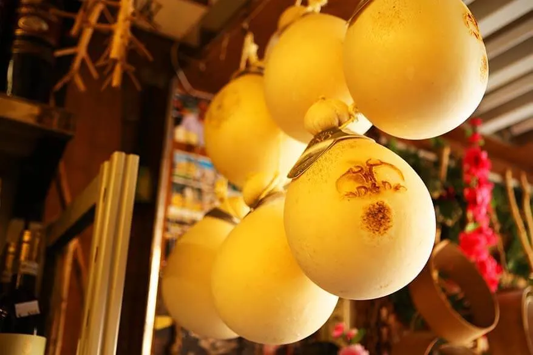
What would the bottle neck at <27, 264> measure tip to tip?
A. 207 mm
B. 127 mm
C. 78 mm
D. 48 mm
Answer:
C
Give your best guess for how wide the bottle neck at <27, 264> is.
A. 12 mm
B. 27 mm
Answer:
B
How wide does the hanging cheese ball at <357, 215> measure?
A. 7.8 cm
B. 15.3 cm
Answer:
B
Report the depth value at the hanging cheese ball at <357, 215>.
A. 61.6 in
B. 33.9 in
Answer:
B
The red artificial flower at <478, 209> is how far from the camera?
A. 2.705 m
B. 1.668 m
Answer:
B
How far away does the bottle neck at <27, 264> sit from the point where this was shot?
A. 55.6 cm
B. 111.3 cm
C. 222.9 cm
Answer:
B
